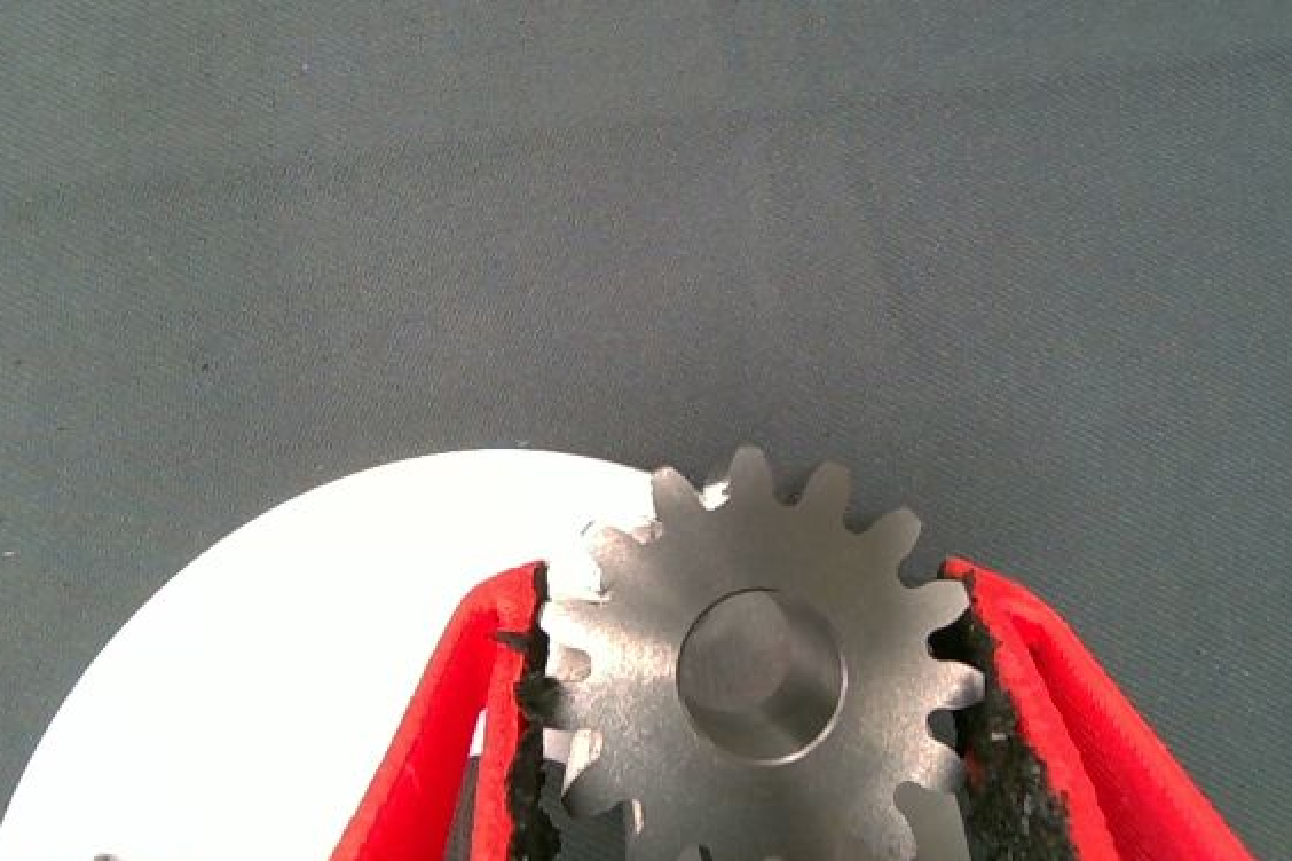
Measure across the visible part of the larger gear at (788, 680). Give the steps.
Physical size ≈ 3.4 cm
Edges: (557, 710), (939, 661)
Size in the image = √((939 - 557)² + (710 - 661)²) = 385 px
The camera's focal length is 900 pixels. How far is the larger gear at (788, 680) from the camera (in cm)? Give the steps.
Distance = focal length · physical size / size in the image = 900 · 3.4 / 385 = 7.9 cm
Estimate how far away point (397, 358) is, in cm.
14.4
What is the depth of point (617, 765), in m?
0.076
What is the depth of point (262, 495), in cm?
13.8
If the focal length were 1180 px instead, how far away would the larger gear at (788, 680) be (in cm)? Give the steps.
Distance = focal length · physical size / size in the image = 1180 · 3.4 / 385 = 10.4 cm
